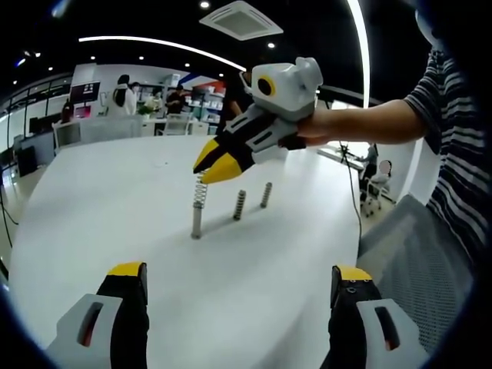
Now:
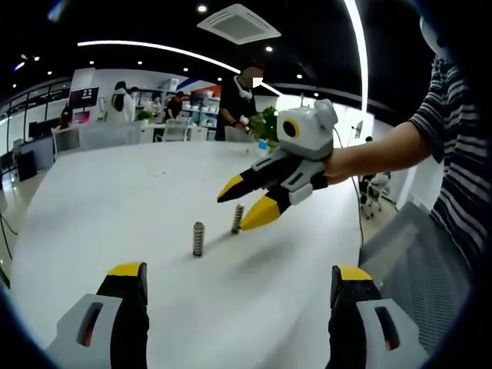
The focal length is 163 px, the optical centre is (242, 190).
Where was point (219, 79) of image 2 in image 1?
[221, 75]
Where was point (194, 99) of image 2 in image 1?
[196, 94]
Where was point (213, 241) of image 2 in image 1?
[212, 226]
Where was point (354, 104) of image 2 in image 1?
[356, 102]
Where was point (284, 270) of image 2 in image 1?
[283, 259]
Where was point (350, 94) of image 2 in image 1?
[352, 93]
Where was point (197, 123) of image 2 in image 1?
[198, 118]
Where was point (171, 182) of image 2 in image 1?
[171, 173]
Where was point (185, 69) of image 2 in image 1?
[187, 65]
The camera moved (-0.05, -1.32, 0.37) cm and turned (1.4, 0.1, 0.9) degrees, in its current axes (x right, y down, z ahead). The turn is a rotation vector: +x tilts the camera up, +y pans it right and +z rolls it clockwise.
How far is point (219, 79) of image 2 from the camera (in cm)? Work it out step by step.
Match in image 1: (221, 75)
Lens distortion: too large to triangulate
Depth ≈ 458.6 cm
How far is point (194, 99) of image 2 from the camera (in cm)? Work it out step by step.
Match in image 1: (196, 94)
Lens distortion: too large to triangulate
Depth ≈ 353.8 cm
